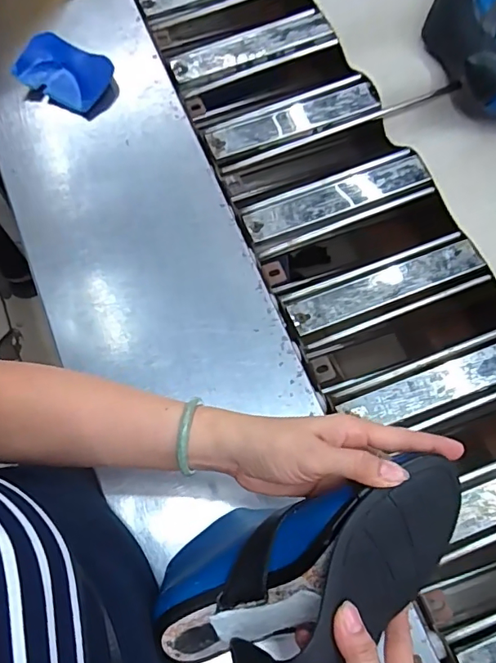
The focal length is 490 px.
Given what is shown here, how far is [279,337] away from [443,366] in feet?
0.626

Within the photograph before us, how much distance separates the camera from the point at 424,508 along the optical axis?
12.85 inches

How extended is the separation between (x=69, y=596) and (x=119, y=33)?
0.727 meters

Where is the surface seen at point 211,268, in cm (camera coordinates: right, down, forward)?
(-4.3, -6.8, 57.3)

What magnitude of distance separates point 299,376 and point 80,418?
254mm

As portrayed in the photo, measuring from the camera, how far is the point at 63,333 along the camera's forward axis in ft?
1.778

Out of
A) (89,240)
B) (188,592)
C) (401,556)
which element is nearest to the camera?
(401,556)

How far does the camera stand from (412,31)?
785 millimetres

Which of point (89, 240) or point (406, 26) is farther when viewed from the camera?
point (406, 26)

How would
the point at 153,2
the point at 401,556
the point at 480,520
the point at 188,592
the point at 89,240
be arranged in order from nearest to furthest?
the point at 401,556 < the point at 188,592 < the point at 480,520 < the point at 89,240 < the point at 153,2

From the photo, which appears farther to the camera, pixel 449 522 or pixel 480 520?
pixel 480 520

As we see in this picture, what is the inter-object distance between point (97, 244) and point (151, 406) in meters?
0.303

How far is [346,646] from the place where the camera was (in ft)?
0.931

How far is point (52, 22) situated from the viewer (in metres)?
0.757

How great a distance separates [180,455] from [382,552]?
0.492 ft

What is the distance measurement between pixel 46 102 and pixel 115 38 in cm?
13.6

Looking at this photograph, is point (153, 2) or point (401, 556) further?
point (153, 2)

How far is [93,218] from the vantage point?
0.602 metres

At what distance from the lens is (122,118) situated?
0.656m

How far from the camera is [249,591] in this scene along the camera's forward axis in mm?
346

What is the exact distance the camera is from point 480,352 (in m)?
0.583

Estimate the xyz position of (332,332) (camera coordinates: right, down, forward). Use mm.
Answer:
(96, 5, 590)

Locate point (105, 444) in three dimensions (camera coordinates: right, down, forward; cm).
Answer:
(-10.6, 8.4, 35.1)
